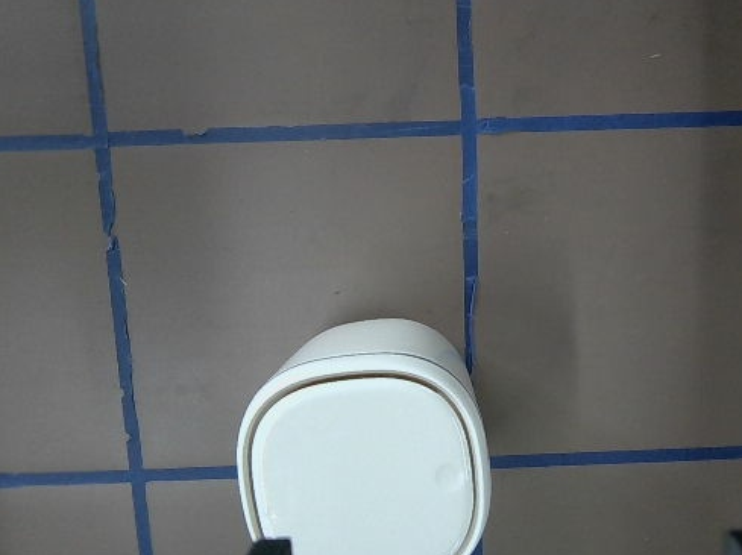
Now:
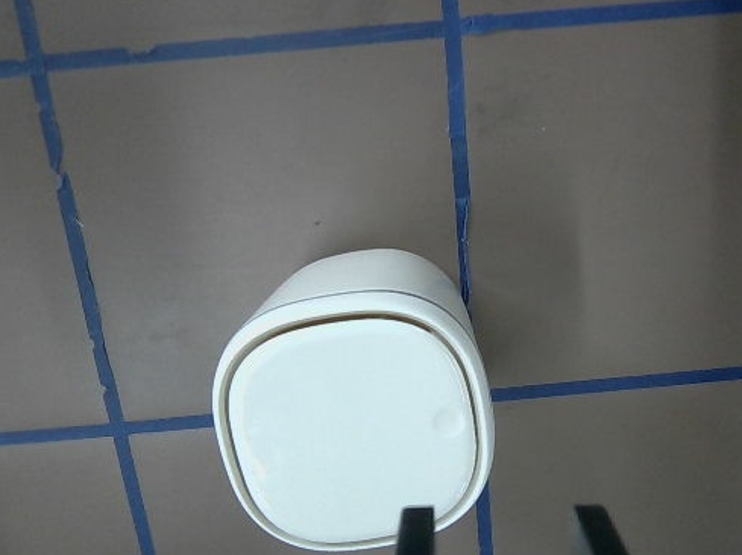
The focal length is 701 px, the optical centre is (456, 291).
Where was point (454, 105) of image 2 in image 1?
[467, 194]
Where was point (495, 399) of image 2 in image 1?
[492, 465]
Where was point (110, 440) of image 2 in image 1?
[127, 486]
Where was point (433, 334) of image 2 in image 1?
[440, 395]
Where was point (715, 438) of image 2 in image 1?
[699, 515]
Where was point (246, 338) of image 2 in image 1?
[272, 390]
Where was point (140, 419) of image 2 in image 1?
[158, 467]
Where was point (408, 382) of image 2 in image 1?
[415, 438]
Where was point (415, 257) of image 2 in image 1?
[426, 327]
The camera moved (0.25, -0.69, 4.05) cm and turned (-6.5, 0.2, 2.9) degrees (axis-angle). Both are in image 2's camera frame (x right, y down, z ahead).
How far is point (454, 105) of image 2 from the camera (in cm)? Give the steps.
Match in image 1: (467, 194)
Lens distortion: small
With the camera's turn undone = (467, 194) rotated by (6.5, -0.2, -2.9) degrees = (458, 111)
Shift in y = 111 − 105 = 6 px, too small to triangulate
Estimated depth ≈ 41.7 cm
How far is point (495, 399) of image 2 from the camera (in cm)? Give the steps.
Match in image 1: (492, 465)
Lens distortion: small
With the camera's turn undone = (492, 465) rotated by (6.5, -0.2, -2.9) degrees = (495, 381)
Shift in y = 381 − 399 = -18 px
Pixels from centre = 381 − 291 = 90 px
Depth = (focal length × move down − pixels from centre × move ahead) / shift = (701 × (-0.69) − 90 × 4.05) / (-18) = (-483.69 − 364.5) / (-18) = -848.19 / (-18) = 47.1 cm
